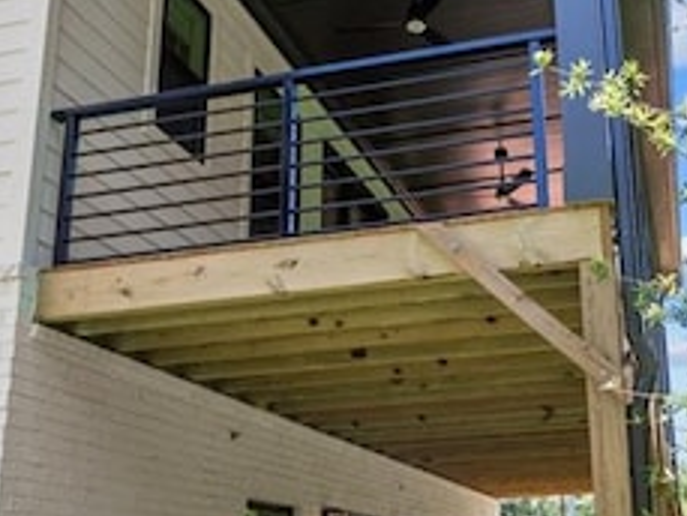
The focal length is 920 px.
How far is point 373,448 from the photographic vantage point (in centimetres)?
954

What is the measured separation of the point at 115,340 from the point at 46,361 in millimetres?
581

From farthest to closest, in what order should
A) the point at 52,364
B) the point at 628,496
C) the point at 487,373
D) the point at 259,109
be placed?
the point at 259,109 → the point at 487,373 → the point at 52,364 → the point at 628,496

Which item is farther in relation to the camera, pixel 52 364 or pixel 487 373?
pixel 487 373

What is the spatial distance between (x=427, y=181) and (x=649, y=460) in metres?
7.87

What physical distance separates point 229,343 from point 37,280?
118 centimetres

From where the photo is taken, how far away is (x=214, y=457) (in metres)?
6.63

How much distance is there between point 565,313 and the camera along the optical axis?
4993 mm

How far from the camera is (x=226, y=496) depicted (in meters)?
6.70

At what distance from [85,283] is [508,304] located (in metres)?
2.25

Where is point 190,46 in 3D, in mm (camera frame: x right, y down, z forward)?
(-1080, -1541, 7302)

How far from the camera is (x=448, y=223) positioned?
4345 millimetres

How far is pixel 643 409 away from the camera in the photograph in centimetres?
426

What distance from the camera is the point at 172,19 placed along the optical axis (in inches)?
279

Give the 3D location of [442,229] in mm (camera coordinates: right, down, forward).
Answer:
(477, -126, 4307)

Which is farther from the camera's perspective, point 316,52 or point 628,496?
point 316,52

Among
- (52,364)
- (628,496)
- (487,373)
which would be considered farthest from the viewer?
(487,373)

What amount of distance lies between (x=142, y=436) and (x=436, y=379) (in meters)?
2.02

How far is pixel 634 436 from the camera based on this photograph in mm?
3996

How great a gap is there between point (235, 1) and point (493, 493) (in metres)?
9.25

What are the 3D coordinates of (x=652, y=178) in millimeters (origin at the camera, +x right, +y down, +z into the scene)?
(3573, -916, 10284)

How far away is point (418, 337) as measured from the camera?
217 inches
